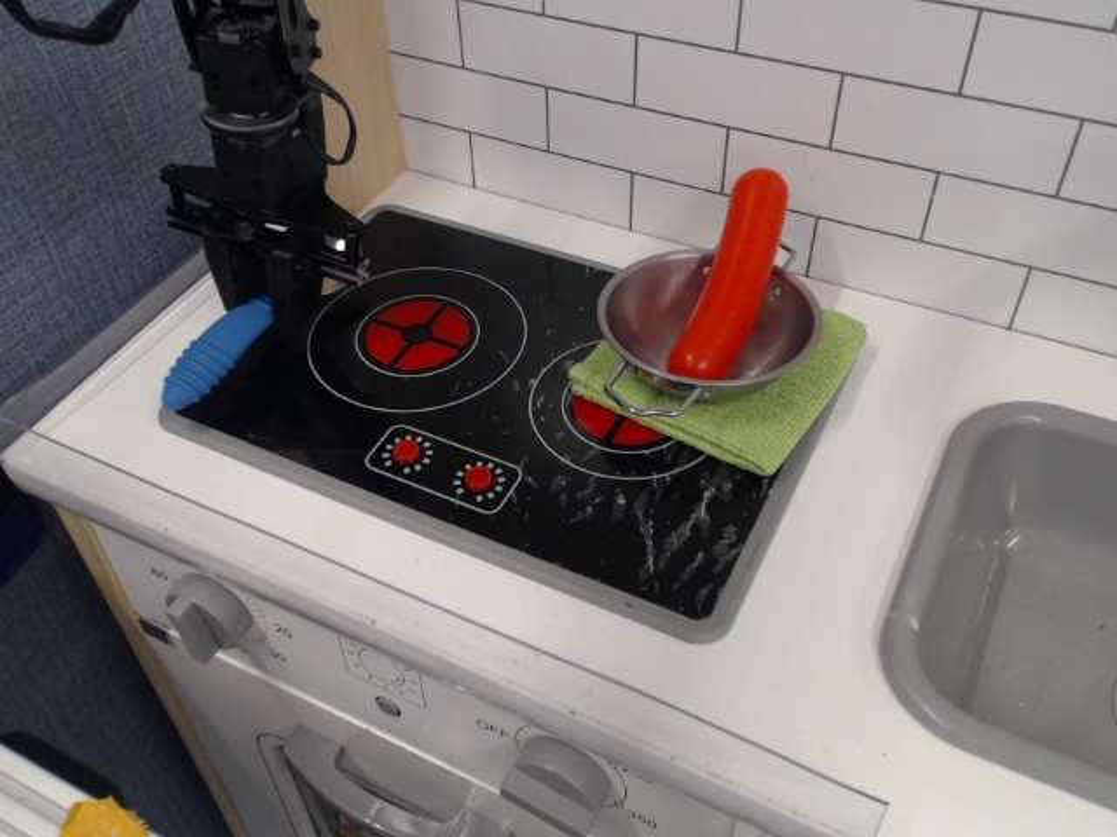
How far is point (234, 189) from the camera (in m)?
0.46
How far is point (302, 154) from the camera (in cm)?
46.4
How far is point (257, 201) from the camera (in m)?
0.46
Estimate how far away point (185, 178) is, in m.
0.48
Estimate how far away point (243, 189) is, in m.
0.46
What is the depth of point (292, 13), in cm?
42.1
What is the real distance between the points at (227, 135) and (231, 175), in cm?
1.9
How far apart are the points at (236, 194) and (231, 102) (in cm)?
4.4
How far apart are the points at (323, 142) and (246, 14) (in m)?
0.07
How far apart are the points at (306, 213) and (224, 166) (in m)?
0.04
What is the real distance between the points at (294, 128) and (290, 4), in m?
0.06
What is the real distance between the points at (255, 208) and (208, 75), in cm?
6.0
